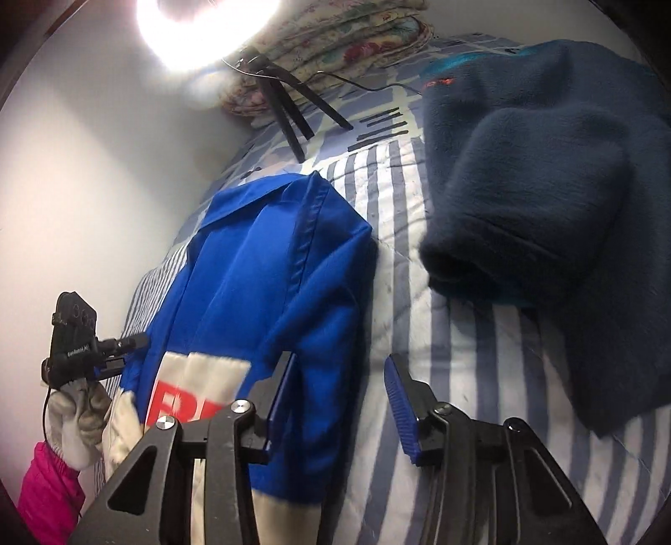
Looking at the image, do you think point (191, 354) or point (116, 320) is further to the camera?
point (116, 320)

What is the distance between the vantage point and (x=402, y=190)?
0.560 ft

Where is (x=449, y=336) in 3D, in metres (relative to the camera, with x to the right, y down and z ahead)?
(0.056, 0.024, 0.115)

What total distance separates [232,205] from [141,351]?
0.687ft

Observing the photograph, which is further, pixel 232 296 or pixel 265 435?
pixel 232 296

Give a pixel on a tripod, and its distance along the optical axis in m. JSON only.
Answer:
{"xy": [289, 109], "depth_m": 0.330}

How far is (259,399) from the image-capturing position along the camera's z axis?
82 mm

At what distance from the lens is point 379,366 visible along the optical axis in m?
0.13

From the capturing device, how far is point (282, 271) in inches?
6.59

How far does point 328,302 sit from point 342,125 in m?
0.33

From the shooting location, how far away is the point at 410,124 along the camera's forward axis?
0.26 m

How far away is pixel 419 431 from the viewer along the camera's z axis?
0.222 ft

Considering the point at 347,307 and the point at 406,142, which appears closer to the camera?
the point at 347,307

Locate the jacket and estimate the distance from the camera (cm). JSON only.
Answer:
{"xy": [268, 276], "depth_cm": 17.6}

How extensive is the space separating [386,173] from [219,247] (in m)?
0.18

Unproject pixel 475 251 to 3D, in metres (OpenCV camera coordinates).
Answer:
(0.044, -0.011, 0.072)

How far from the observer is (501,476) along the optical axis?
4.7 cm

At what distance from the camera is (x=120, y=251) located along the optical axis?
468 millimetres

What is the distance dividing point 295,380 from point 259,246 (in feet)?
0.42
